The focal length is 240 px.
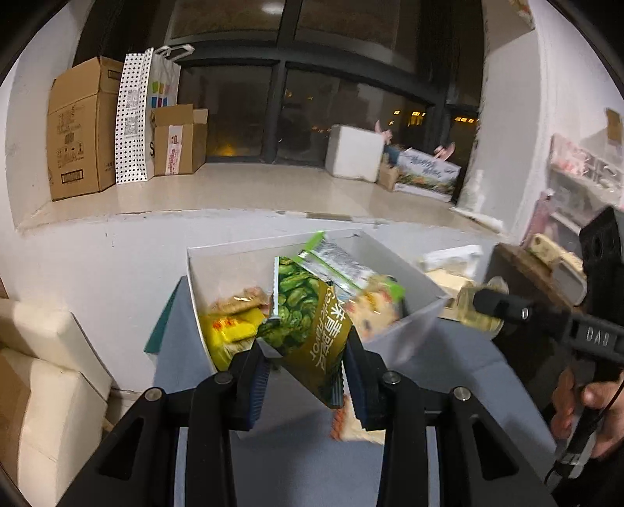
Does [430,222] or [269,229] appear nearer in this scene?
[269,229]

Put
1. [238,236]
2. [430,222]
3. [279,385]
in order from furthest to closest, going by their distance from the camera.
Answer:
[430,222]
[238,236]
[279,385]

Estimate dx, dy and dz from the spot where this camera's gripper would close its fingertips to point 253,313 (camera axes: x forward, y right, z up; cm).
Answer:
(16.5, -6.8, -2.0)

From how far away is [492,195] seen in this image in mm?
633

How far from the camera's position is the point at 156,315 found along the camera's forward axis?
465 millimetres

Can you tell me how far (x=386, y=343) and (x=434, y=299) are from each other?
0.124 meters

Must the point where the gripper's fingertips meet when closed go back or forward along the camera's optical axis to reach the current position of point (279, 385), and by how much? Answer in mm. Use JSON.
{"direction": "forward", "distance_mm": 32}

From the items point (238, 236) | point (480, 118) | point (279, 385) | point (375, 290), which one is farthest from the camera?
point (480, 118)

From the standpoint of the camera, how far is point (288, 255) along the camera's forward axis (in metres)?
0.363

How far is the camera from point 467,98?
677mm

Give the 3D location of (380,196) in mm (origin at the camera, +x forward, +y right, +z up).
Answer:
(632, 204, 207)

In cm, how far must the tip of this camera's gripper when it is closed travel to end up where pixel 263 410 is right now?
10.6

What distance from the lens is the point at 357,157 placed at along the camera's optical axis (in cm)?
73.3

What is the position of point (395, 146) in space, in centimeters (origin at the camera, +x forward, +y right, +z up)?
(69.3, 29.8, 41.7)

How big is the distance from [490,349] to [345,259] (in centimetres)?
34.9

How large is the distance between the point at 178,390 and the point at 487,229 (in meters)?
0.891

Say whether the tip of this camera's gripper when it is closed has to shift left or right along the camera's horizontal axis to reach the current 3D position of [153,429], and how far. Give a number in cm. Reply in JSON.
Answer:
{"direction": "left", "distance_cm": 4.6}

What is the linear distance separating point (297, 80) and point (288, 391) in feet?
3.198

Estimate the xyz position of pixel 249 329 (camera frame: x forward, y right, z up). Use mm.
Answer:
(260, -65, -67)

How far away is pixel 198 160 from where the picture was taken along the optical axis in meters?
0.658

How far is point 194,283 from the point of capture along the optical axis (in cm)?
31.0

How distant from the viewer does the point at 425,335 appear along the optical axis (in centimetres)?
30.3

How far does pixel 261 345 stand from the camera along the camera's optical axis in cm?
9.4

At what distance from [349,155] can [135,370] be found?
3.252 ft

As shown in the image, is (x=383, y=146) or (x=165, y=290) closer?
(x=165, y=290)

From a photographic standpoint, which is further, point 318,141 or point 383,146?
point 318,141

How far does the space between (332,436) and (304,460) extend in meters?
0.044
